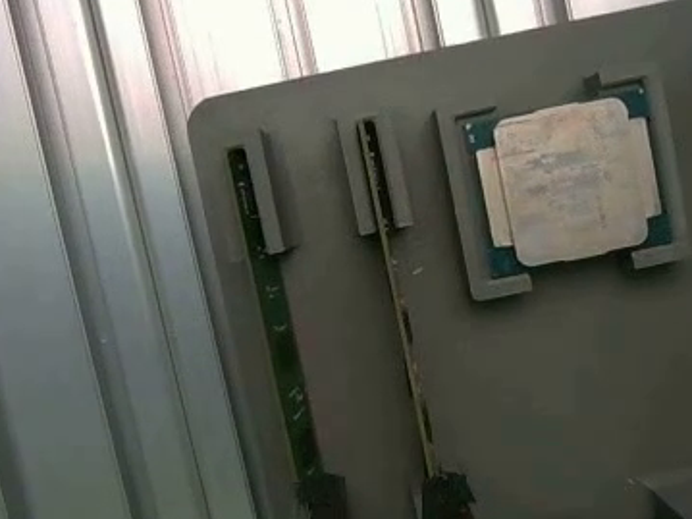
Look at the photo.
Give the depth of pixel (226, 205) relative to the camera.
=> The distance between the lens and pixel (226, 205) is 23.2 cm.
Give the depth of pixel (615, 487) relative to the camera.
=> The distance between the lens and pixel (615, 487) is 23.3 cm.
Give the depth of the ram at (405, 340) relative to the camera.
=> The distance between the lens and the ram at (405, 340) is 22.0 cm.
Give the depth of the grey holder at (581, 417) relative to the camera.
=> The distance between the lens and the grey holder at (581, 417) is 23.2 cm.
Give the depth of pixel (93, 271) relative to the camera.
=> The distance between the lens and pixel (93, 271) is 24.0 cm.
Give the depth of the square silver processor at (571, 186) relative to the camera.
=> The distance between the lens and the square silver processor at (571, 186) is 21.5 cm.
